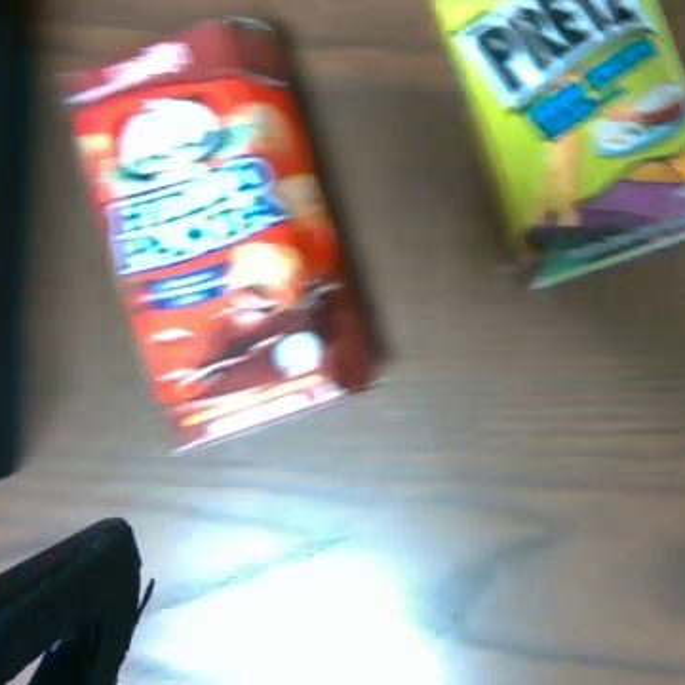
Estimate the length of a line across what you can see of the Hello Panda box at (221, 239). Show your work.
Real size ≈ 13.7 cm
Edge pixels: (161, 40), (275, 417)
Size in the image = √((275 - 161)² + (417 - 40)²) = 394 px
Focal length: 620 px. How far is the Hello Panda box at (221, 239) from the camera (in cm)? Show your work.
Depth = focal length × real size / size in the image = 620 × 13.7 / 394 = 21.6 cm
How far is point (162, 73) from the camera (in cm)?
21.2
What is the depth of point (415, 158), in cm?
25.3
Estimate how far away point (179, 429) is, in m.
0.208
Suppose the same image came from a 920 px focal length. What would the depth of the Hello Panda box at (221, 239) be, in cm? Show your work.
Depth = focal length × real size / size in the image = 920 × 13.7 / 394 = 32.0 cm
